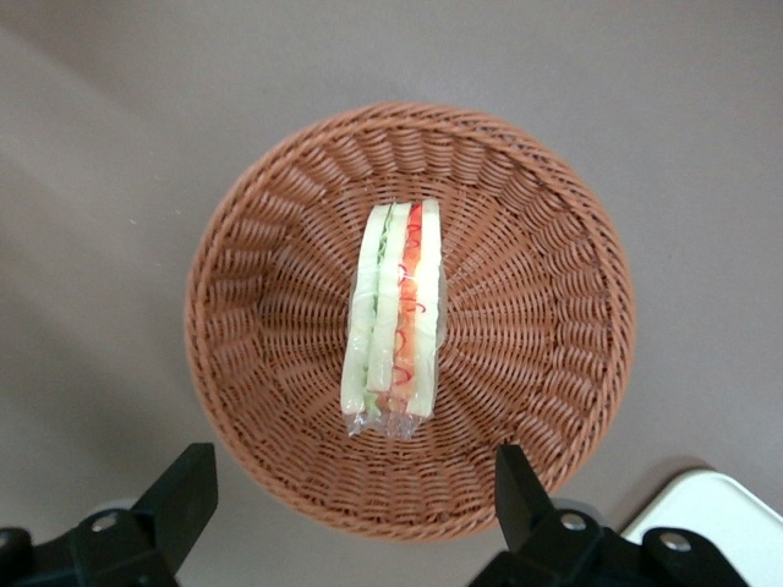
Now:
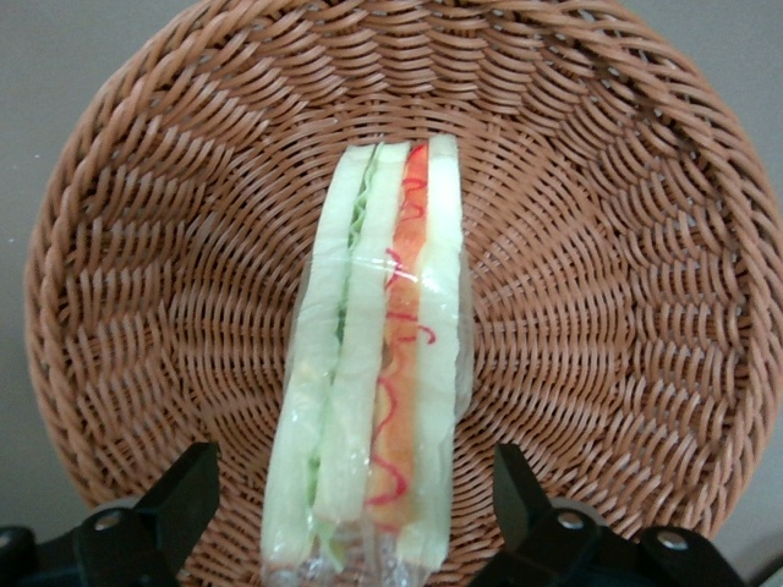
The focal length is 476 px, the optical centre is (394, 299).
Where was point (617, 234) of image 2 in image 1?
[541, 255]
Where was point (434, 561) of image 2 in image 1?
[425, 413]
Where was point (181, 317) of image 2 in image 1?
[267, 312]
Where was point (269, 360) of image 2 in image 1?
[323, 336]
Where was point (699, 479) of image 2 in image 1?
[591, 405]
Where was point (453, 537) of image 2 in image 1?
[443, 459]
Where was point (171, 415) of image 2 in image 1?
[259, 375]
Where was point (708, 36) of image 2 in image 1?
[592, 135]
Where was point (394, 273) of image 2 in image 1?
[403, 276]
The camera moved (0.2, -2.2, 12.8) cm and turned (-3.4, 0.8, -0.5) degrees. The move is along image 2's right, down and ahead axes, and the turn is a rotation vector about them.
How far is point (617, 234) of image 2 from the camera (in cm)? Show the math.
Match in image 1: (541, 255)
Lens distortion: small
With the camera's turn undone = (541, 255) rotated by (3.4, -0.8, 0.5) degrees = (535, 228)
Disparity in x = 535 - 617 = -82 px
Pixels from centre = 535 - 394 = 141 px
Depth = (focal length * move right - pixels from centre * move ahead) / disparity = (476 * 0.2 - 141 * 12.8) / (-82) = (95.2 - 1804.8) / (-82) = -1709.6 / (-82) = 20.8 cm
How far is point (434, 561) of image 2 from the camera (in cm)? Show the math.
Match in image 1: (425, 413)
Lens distortion: small
With the camera's turn undone = (425, 413) rotated by (3.4, -0.8, 0.5) degrees = (417, 384)
Disparity in y = 384 - 561 = -177 px
Pixels from centre = 384 - 299 = 85 px
Depth = (focal length * move down - pixels from centre * move ahead) / disparity = (476 * (-2.2) - 85 * 12.8) / (-177) = (-1047.2 - 1088) / (-177) = -2135.2 / (-177) = 12.1 cm
